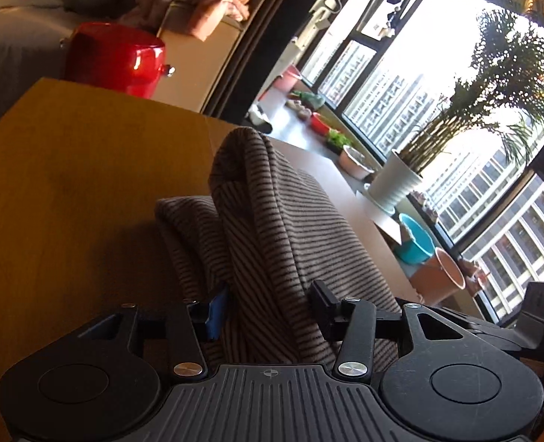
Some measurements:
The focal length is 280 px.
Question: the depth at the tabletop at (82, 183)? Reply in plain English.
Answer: The range from the camera to the tabletop at (82, 183) is 196 millimeters.

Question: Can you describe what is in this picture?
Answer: A dark grey, folded-looking object stands on a brown wooden surface behind a black gripper, with a shiny red container, a leafy plant in a white pot, several smaller pots and bright windows with blinds in the background.

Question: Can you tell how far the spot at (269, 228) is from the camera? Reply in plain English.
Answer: The distance between the camera and the spot at (269, 228) comes out to 140 millimeters.

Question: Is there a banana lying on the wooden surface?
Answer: No, there is no banana on the wooden surface.

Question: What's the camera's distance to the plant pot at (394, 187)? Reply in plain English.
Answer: From the lens, the plant pot at (394, 187) is about 1840 millimeters away.

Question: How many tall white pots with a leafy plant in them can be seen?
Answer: Just one.

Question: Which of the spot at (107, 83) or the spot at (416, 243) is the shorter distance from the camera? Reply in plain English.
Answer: Between the spot at (107, 83) and the spot at (416, 243), the one more in the foreground is the spot at (107, 83).

